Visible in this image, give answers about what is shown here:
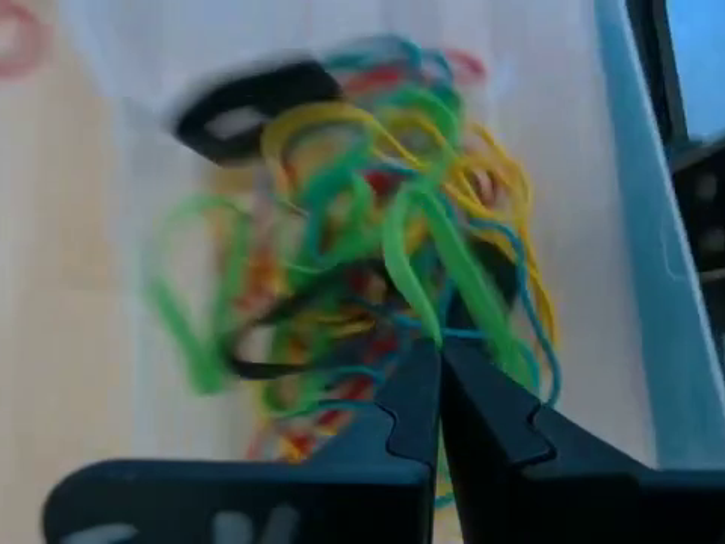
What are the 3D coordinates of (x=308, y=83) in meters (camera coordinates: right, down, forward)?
(-0.018, -0.062, 0.163)

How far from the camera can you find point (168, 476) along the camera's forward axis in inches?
1.39

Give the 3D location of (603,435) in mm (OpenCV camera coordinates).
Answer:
(88, 60, 175)

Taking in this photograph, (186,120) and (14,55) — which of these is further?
(14,55)

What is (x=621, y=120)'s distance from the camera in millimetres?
199

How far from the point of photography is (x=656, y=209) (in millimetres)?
181

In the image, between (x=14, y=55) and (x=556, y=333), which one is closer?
(x=556, y=333)

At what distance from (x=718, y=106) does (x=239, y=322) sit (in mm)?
209

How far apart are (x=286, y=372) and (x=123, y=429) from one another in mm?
67

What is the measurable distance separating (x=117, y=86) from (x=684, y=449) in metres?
0.259

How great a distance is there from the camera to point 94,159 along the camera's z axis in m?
0.195

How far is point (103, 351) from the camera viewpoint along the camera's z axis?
181mm

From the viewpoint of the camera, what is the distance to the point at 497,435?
0.064 meters

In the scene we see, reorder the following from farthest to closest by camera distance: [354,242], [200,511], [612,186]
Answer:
[612,186], [354,242], [200,511]

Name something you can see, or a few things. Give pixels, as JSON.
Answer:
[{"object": "green band", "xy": [417, 290]}]

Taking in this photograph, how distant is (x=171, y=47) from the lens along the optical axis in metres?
0.204

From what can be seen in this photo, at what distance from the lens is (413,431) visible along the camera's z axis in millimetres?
65

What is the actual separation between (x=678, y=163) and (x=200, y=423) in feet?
0.636
